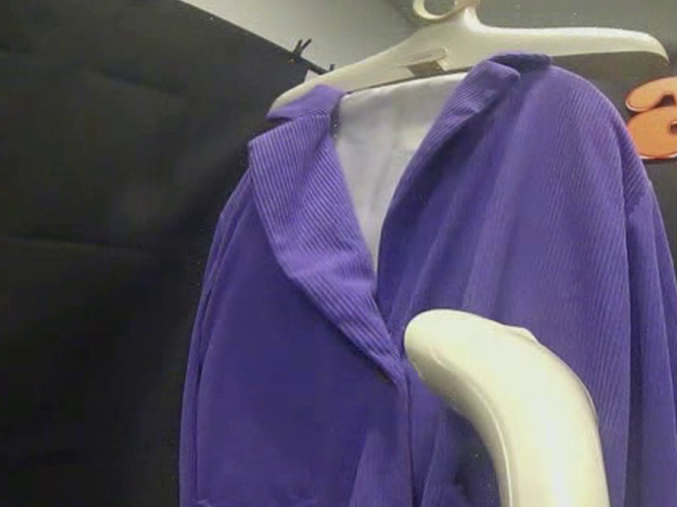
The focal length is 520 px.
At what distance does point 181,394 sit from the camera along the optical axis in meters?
0.909

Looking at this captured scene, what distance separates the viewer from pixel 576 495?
4.11 inches

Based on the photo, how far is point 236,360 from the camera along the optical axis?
0.386 m

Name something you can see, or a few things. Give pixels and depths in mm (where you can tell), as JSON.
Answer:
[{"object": "white hanger", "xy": [468, 47]}, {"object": "purple corduroy jacket", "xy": [436, 477], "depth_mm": 255}]

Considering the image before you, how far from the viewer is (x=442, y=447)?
0.855 feet

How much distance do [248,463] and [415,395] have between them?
0.489 feet

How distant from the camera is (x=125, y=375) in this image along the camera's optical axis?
2.769 feet

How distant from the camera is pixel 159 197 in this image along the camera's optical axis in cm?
97.9

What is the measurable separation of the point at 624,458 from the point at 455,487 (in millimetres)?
98

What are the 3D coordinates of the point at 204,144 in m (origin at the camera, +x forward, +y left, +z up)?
(1.096, 0.307, 0.273)

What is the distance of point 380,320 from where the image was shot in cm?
32.1

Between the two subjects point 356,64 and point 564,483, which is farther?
point 356,64

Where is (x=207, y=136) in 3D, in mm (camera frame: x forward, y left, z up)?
(1109, 306, 296)

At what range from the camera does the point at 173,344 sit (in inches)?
36.55

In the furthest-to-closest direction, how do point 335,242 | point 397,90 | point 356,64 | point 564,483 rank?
point 356,64 > point 397,90 > point 335,242 > point 564,483

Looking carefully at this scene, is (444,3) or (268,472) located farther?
(444,3)

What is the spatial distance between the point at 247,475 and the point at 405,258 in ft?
0.677

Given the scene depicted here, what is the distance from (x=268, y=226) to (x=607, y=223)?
224 millimetres
